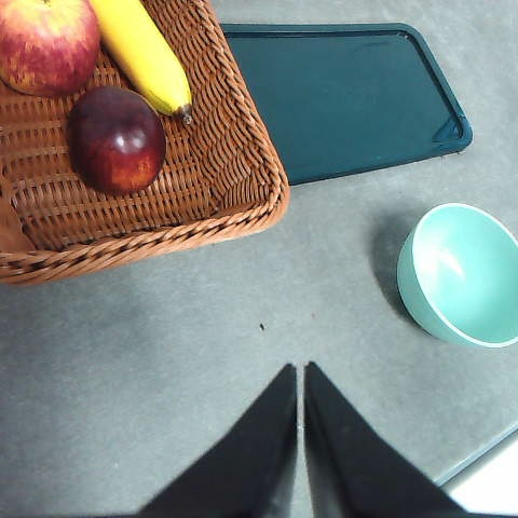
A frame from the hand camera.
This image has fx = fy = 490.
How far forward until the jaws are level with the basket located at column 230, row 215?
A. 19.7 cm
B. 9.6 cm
A
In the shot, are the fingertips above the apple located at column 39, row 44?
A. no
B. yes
A
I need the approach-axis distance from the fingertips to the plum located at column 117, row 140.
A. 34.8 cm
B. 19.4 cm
B
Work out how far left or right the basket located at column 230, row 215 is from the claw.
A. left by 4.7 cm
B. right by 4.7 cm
A
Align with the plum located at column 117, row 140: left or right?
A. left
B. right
A
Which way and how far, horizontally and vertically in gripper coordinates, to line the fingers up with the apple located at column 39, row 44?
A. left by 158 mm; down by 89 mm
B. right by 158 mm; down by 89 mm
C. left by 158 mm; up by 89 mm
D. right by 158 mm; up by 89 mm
C
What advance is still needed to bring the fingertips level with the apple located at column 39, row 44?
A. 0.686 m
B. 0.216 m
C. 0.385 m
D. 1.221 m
B
